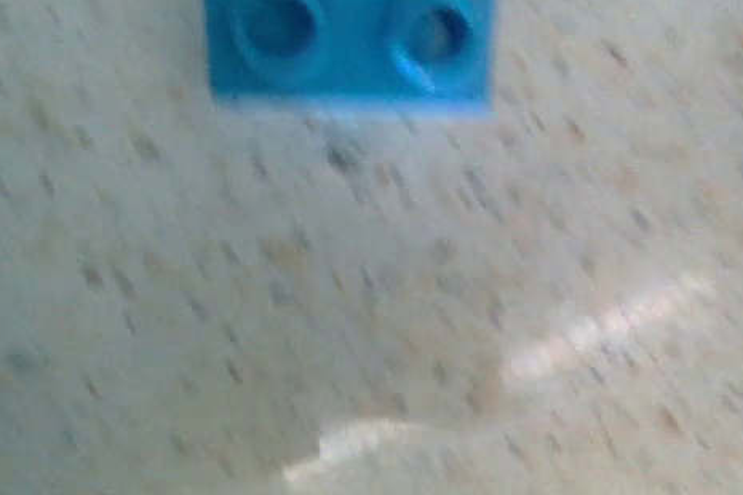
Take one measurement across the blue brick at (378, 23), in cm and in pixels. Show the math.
Physical size ≈ 3.3 cm
Opposite edges: (205, 23), (494, 23)
Size in pixels = 494 - 205 = 289 px
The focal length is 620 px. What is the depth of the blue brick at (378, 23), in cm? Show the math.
Distance = focal length · physical size / size in pixels = 620 · 3.3 / 289 = 7.1 cm
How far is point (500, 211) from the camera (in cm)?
9.7
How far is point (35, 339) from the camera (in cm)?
9.0
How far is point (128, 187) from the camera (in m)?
0.085
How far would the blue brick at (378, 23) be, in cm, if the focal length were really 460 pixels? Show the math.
Distance = focal length · physical size / size in pixels = 460 · 3.3 / 289 = 5.3 cm
